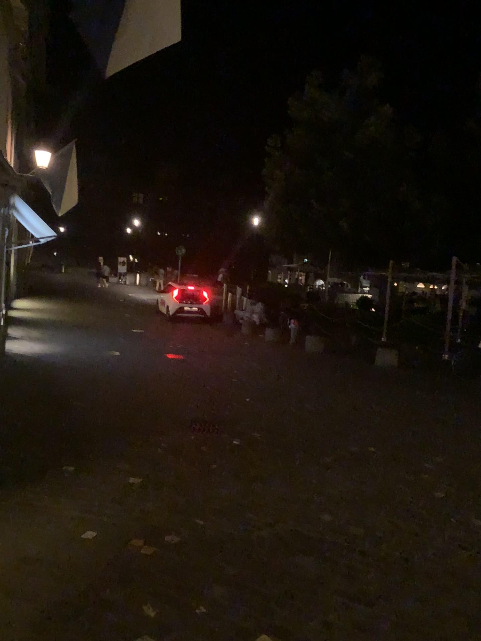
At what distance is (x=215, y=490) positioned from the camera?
165 inches

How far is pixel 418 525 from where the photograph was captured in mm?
3785

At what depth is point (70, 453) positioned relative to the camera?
15.5 ft

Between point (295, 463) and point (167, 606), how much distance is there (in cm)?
250

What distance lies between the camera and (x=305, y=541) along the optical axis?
343cm

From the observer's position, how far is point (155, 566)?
9.80 feet

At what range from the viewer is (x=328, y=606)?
2.74m

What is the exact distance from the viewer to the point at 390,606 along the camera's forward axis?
2791 mm

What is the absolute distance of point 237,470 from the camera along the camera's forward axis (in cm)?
468

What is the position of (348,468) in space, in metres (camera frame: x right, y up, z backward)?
(1.00, -1.42, -4.89)

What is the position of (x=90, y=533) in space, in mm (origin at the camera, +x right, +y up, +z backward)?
(-929, -1368, -3322)

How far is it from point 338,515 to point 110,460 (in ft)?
6.62

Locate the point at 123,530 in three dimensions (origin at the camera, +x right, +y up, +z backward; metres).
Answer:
(-0.74, -1.38, -3.39)

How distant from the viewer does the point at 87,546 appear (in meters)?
3.16
